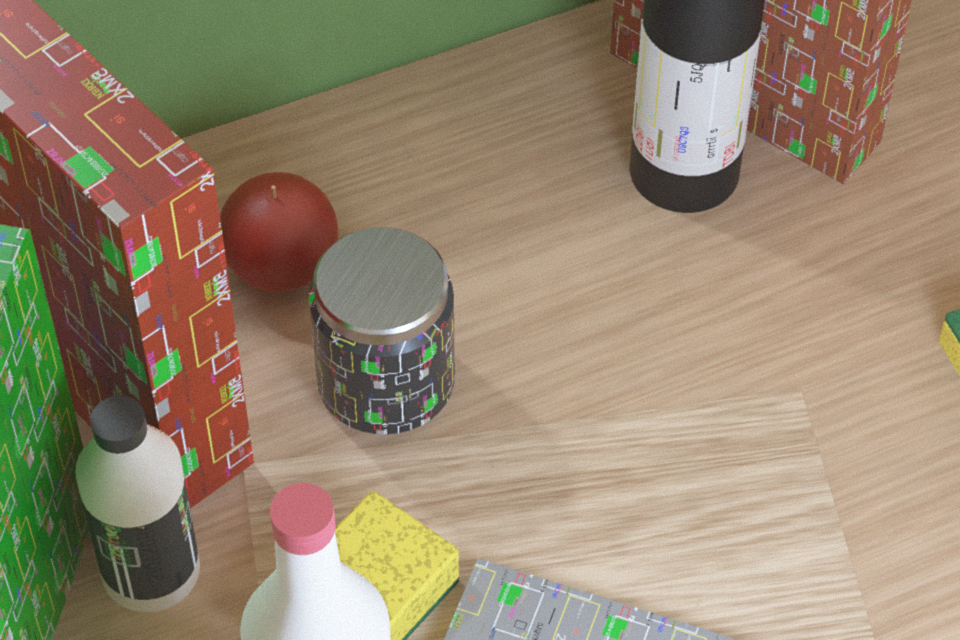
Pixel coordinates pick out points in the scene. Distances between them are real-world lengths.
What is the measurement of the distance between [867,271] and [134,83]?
0.51 metres

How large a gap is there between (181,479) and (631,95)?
48.8 centimetres

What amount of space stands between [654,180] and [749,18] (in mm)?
164

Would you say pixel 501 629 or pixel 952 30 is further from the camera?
pixel 952 30

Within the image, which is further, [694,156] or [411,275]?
[694,156]

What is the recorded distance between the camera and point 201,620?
55.90 inches

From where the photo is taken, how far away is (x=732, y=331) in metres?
1.55

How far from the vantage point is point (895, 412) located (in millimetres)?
1509

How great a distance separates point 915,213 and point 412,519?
430 millimetres

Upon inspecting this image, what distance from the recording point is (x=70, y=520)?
1407mm

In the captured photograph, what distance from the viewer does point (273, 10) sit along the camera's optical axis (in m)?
1.59

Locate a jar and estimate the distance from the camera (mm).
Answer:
(383, 330), 1409 mm

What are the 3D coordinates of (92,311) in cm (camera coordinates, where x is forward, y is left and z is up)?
(134.9, 22.1, 0.5)

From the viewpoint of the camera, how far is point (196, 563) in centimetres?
142.7

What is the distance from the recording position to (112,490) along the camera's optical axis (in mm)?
1323

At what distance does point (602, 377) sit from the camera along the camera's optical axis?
1.52 meters

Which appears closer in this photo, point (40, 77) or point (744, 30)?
point (40, 77)

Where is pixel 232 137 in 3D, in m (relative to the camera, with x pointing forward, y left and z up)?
(1.642, 0.172, 0.127)
